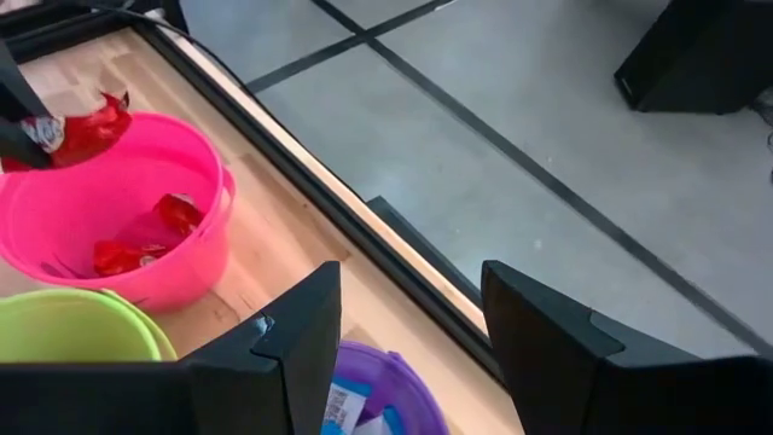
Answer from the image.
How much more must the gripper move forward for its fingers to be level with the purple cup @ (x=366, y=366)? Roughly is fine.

It's 11 centimetres.

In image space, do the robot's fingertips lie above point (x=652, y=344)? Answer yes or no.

Yes.

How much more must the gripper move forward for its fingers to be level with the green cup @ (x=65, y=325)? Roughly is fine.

It's 12 centimetres.

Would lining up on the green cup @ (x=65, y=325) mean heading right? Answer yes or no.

no

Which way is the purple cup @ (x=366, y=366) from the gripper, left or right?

Hmm, left.

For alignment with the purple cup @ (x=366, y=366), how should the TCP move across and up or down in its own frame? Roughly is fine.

It's 2 centimetres left and 13 centimetres down in the gripper's frame.

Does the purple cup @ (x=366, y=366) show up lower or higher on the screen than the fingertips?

In the photo, the purple cup @ (x=366, y=366) appears lower than the fingertips.

